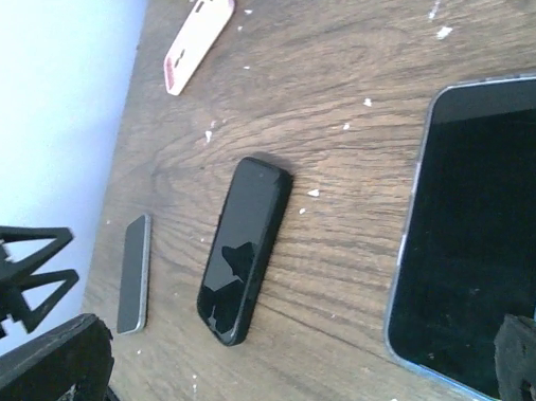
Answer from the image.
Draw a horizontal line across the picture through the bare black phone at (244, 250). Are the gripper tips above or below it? Below
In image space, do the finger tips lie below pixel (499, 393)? No
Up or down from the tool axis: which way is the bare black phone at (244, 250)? Down
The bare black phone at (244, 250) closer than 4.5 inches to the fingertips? No
